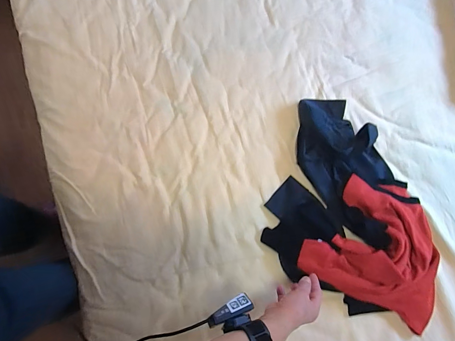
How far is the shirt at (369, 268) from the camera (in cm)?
62.4
